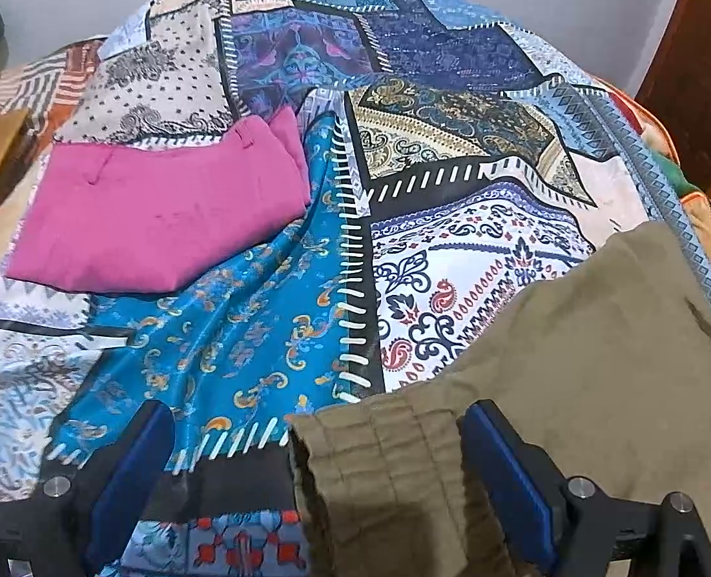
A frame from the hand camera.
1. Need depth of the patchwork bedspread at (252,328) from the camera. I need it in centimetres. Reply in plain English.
I'd estimate 20.8 cm.
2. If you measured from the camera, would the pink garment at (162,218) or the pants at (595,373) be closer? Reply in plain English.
I'd say the pants.
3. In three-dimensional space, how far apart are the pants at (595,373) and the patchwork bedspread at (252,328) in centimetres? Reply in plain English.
About 17.4 cm, straight-line.
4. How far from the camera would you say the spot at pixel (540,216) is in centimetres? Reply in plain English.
Looks like 23.9 cm.
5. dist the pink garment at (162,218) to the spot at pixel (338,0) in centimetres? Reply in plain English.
Approximately 47.6 cm.
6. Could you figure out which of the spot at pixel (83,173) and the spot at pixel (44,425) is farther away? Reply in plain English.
The more distant is the spot at pixel (83,173).
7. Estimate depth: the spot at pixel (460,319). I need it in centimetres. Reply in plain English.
Maybe 18.1 cm.
